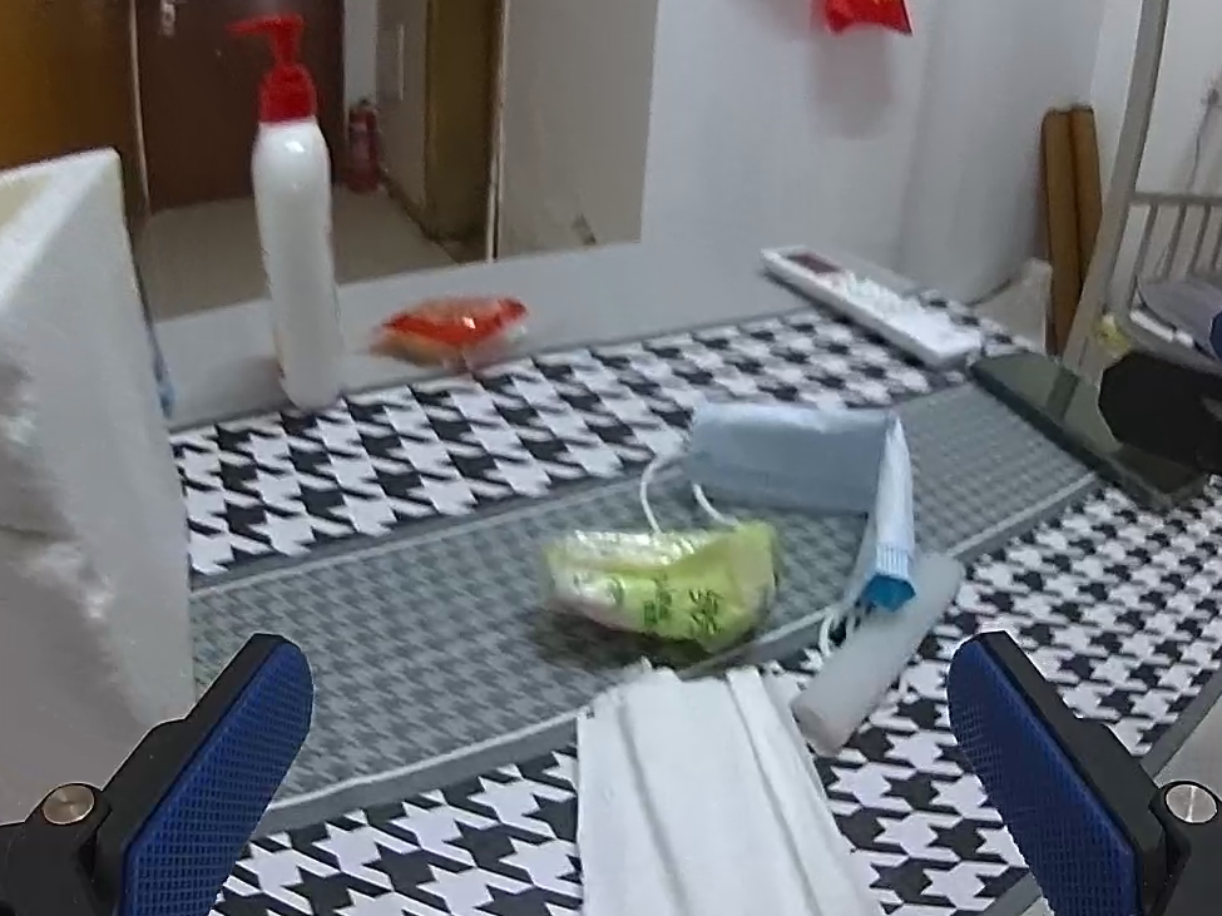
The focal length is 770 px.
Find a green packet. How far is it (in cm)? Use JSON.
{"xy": [664, 583], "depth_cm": 25.0}
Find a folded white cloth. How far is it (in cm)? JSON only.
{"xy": [720, 858], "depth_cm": 17.7}
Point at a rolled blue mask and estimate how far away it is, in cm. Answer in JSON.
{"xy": [785, 455], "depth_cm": 32.4}
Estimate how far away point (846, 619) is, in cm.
26.8
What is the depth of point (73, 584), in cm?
13.1
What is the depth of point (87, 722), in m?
0.143
